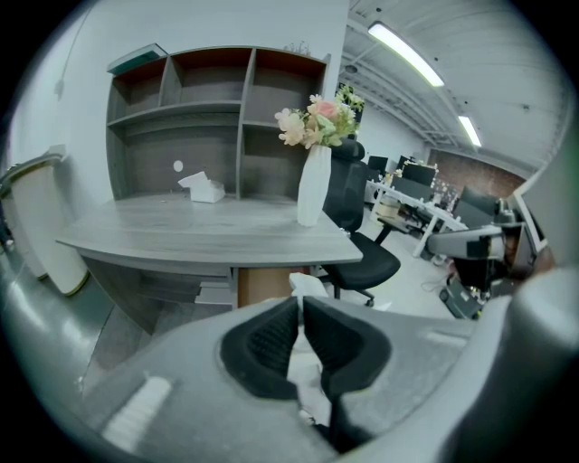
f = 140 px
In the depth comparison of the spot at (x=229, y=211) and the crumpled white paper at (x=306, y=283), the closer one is the crumpled white paper at (x=306, y=283).
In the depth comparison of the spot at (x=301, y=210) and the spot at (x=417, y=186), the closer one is the spot at (x=301, y=210).
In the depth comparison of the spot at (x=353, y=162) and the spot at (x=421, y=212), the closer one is the spot at (x=353, y=162).
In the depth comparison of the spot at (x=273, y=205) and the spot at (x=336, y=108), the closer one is the spot at (x=336, y=108).
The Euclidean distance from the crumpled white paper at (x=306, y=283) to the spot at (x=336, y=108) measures 301 millimetres.
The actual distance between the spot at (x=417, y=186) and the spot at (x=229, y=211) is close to 2397 millimetres.
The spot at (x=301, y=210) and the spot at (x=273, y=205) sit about 158 millimetres from each other.
